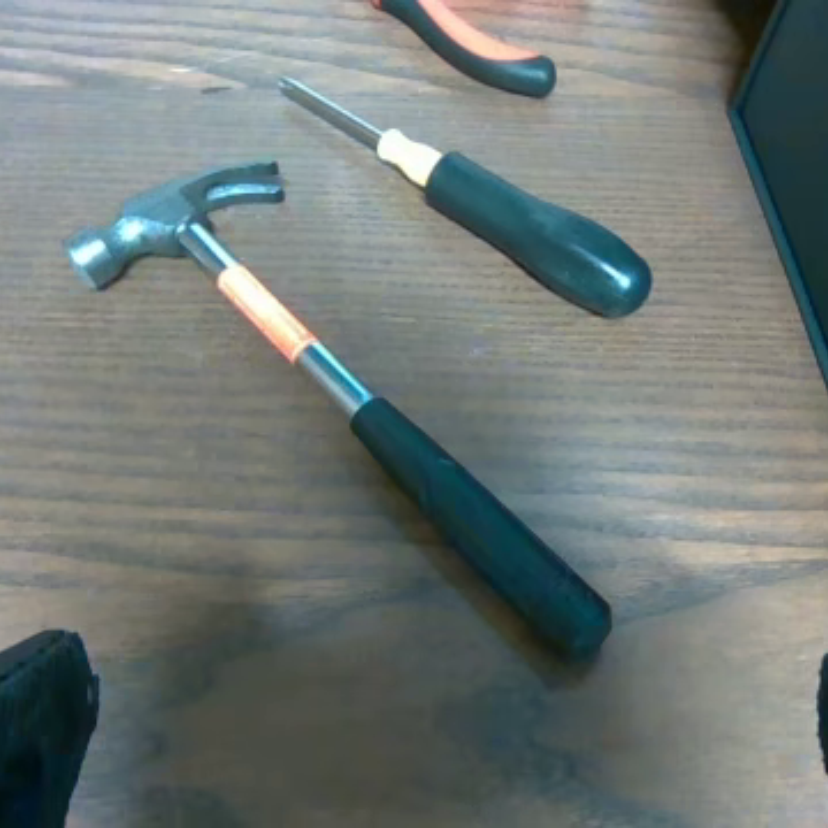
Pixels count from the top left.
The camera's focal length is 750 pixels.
For someone opposite the camera, to bring the red-and-black handle near <509, 67> closer to the hammer near <162, 228>, should I say move it to your left or right?

right

To push the hammer near <162, 228> away from the black-handled screwdriver near <564, 249>, which side of the hammer near <162, 228> does my hand go on, right or left, from the camera's view?

right

Scanning the photo from top to bottom, which of the black-handled screwdriver near <564, 249> or the red-and-black handle near <509, 67> would you reach first?

the red-and-black handle

